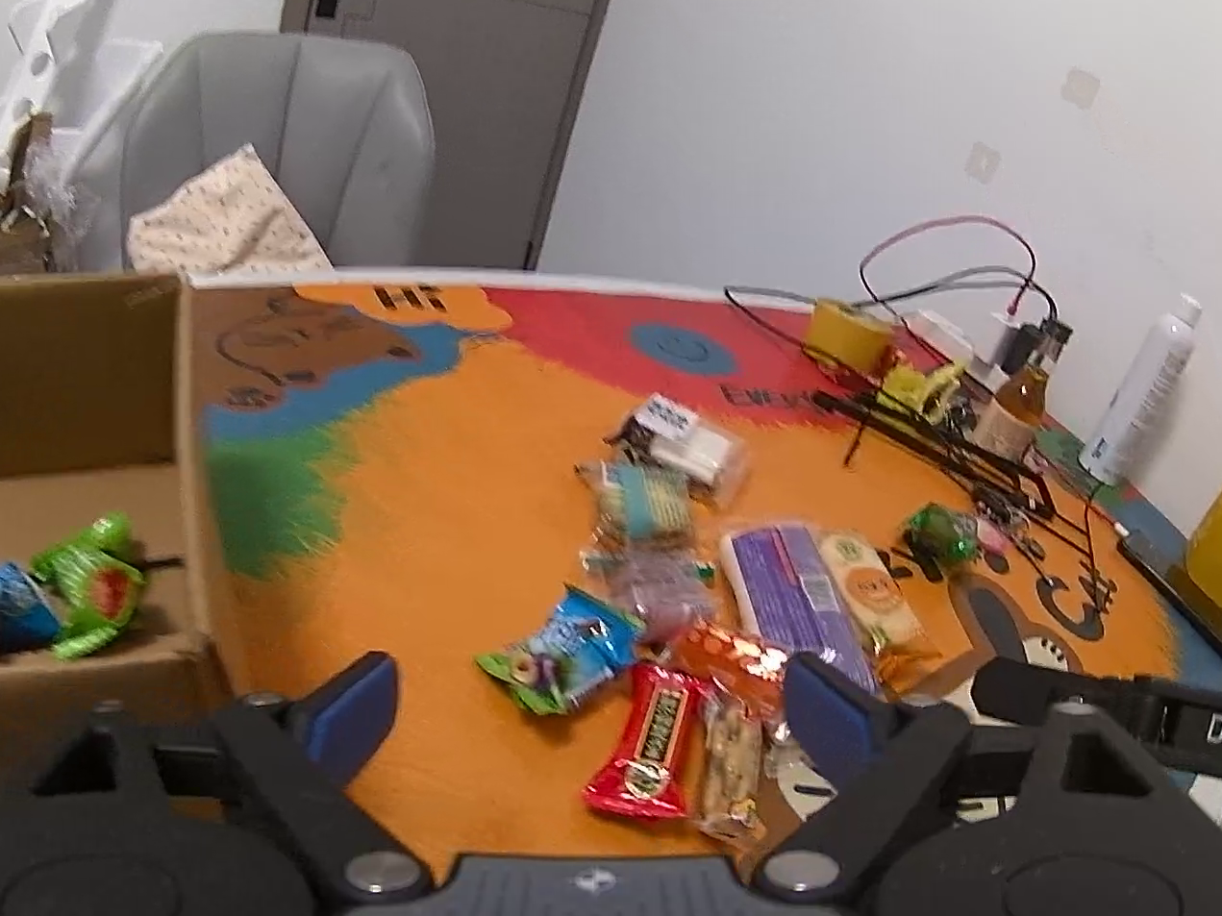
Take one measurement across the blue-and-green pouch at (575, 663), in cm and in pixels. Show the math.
Real size ≈ 3.2 cm
Endpoints: (545, 624), (596, 691)
Size in the image = √((596 - 545)² + (691 - 624)²) = 84 px
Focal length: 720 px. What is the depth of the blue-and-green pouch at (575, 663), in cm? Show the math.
Depth = focal length × real size / size in the image = 720 × 3.2 / 84 = 27.4 cm
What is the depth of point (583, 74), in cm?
183.1
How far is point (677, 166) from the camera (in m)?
1.509
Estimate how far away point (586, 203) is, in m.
1.878
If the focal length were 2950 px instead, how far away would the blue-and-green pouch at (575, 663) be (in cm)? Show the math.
Depth = focal length × real size / size in the image = 2950 × 3.2 / 84 = 112.4 cm
